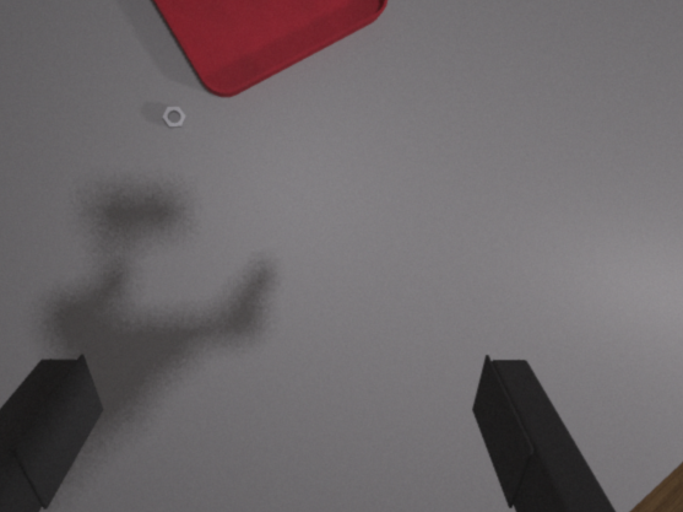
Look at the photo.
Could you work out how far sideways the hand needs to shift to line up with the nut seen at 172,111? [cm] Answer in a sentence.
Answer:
The left-right offset of the nut seen at 172,111 with respect to the end effector is 12.0cm left.
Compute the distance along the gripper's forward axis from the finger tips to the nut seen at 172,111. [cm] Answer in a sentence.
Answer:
The forward distance from the fingertips along the gripper's axis to the nut seen at 172,111 is 27.2cm.
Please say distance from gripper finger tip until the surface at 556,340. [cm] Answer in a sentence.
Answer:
The distance from the fingertips to the surface at 556,340 is 44.9cm.
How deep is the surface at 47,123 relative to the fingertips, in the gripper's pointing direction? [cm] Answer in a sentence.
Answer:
Along the gripper's pointing direction, the surface at 47,123 lies ahead of the fingertips by 25.2cm.
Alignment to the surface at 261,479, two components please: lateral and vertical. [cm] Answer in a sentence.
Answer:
Lining up the fingers on the surface at 261,479 means moving them 5.2cm left and 30.8cm down.
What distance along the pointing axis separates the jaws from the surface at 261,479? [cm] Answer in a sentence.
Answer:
Moving straight along its axis, the tool tip reaches the level of the surface at 261,479 after 15.7cm.
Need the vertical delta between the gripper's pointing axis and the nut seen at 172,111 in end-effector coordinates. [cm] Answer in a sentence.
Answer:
The vertical component of the nut seen at 172,111's offset from the gripper axis, in the wrist image, is 1.8cm up.
